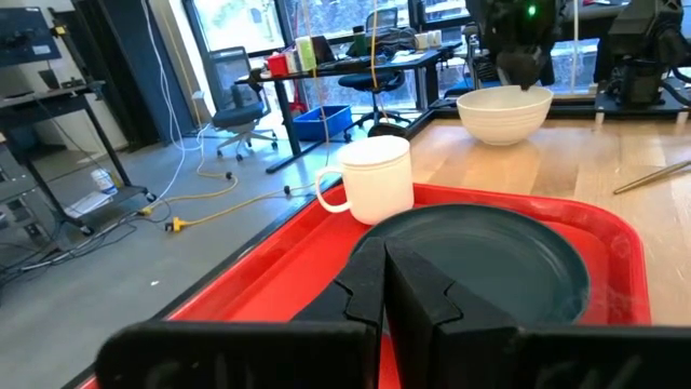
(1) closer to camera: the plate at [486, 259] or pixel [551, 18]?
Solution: The plate at [486, 259].
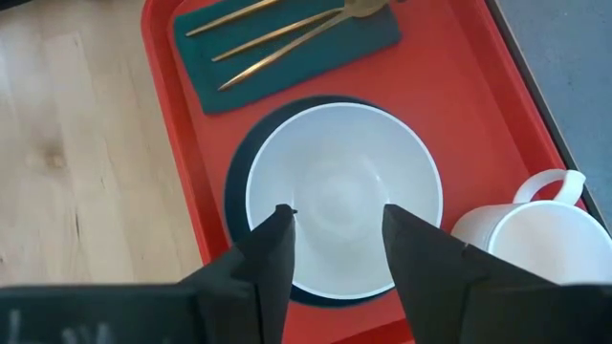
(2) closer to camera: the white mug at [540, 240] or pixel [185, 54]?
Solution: The white mug at [540, 240].
